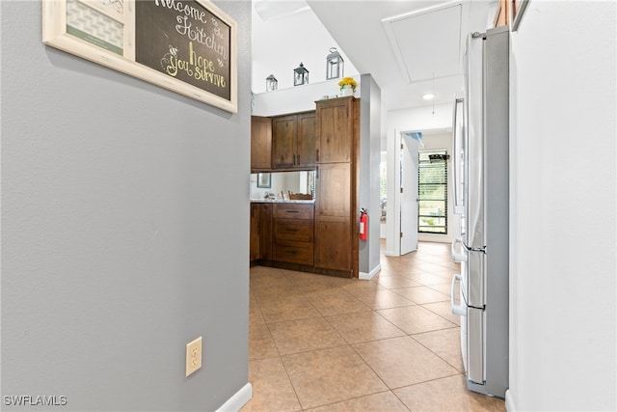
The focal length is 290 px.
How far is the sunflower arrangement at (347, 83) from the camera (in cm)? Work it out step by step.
Opposite edges: (338, 82), (357, 83)
Actual size: about 23.4 cm
Apparent size = sqrt((357 - 338)^2 + (83 - 82)^2) = 19 px
Depth = focal length * actual size / apparent size = 290 * 23.4 / 19 = 357.2 cm
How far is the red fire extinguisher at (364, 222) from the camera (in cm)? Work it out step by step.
Opposite edges: (364, 208), (363, 240)
Actual size: about 38.4 cm
Apparent size = sqrt((364 - 363)^2 + (240 - 208)^2) = 32 px
Depth = focal length * actual size / apparent size = 290 * 38.4 / 32 = 348.0 cm
